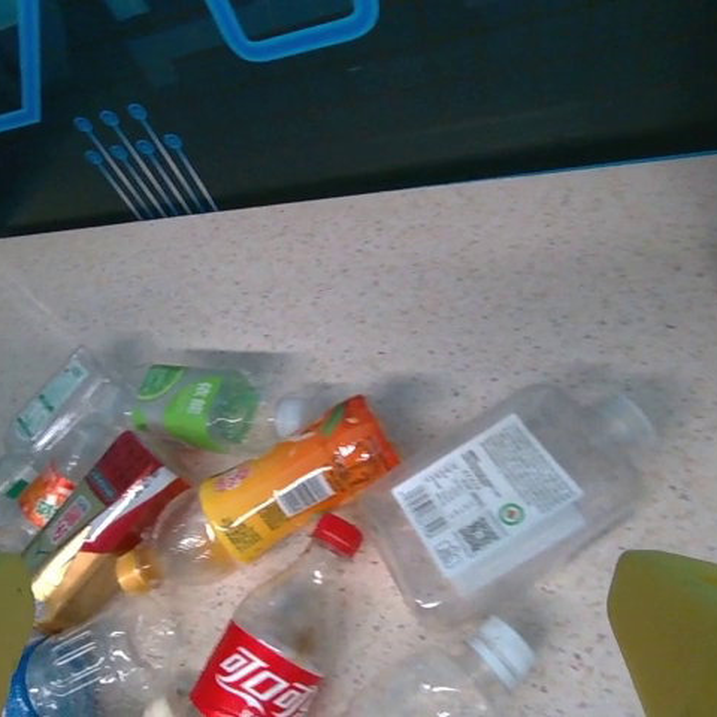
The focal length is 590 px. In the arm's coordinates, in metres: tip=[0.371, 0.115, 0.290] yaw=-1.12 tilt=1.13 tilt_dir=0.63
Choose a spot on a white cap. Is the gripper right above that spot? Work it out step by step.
White cap: at (502, 649)
Spot straight below the gripper: below the image
Error right in the image ≈ 0.008 m
Error up in the image ≈ 0.032 m
Image right, in the arm's axes = (cos(yaw), sin(yaw)) = (cos(-1.12), sin(-1.12)) = (0.436, -0.900)
Image up, in the arm's axes = (-sin(yaw), cos(yaw)) = (0.900, 0.436)
Move = error right · image right + error up · image up = 0.008 · (0.436, -0.900) + 0.032 · (0.900, 0.436) = (0.032, 0.007) m
Target = tip + move = (0.371, 0.115) + (0.032, 0.007) = (0.403, 0.122) m
Distance to move = √(0.032² + 0.007²) = 0.033 m
Lined up (within 0.02 m)? 0.033 ≥ 0.02, so no
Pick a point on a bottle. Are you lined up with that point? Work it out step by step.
Bottle: at (495, 504)
Spot straight below the gripper: below the image
Error right in the image ≈ 0.018 m
Error up in the image ≈ 0.100 m
Image right, in the arm's axes = (cos(yaw), sin(yaw)) = (cos(-1.12), sin(-1.12)) = (0.436, -0.900)
Image up, in the arm's axes = (-sin(yaw), cos(yaw)) = (0.900, 0.436)
Move = error right · image right + error up · image up = 0.018 · (0.436, -0.900) + 0.100 · (0.900, 0.436) = (0.098, 0.027) m
Target = tip + move = (0.371, 0.115) + (0.098, 0.027) = (0.469, 0.142) m
Distance to move = √(0.098² + 0.027²) = 0.102 m
Lined up (within 0.02 m)? 0.102 ≥ 0.02, so no
